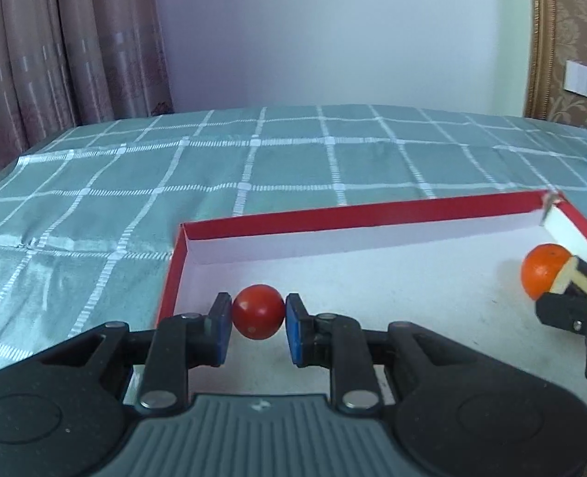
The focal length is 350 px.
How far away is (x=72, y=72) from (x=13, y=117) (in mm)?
243

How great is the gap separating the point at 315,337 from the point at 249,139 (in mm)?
367

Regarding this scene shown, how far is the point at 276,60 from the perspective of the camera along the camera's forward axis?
104.3 cm

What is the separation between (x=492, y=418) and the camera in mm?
52

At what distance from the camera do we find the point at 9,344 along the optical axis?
0.171 m

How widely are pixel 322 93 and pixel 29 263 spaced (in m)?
1.036

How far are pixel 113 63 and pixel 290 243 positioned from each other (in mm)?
1093

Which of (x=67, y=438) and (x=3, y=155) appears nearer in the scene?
(x=67, y=438)

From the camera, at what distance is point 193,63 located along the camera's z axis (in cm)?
110.7

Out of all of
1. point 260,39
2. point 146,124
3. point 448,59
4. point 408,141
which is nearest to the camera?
point 408,141

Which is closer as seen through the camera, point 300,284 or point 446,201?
point 300,284

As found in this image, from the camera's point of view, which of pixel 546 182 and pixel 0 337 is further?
pixel 546 182

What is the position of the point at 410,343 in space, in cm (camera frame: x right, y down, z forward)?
(3.2, 2.9, 8.7)

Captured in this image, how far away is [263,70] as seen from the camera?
42.26 inches

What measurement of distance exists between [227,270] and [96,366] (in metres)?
0.171

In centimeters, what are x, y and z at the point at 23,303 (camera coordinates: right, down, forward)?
(-20.5, 5.4, 20.3)

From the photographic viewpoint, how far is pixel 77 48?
0.713m

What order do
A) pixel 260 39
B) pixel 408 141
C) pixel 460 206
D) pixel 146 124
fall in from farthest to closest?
pixel 260 39 > pixel 146 124 > pixel 408 141 > pixel 460 206

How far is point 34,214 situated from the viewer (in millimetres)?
303

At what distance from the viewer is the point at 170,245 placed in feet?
0.865

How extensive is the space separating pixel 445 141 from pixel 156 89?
1115mm

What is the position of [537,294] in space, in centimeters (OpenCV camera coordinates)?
(17.2, 4.1, 19.5)

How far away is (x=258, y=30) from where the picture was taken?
99.2 centimetres
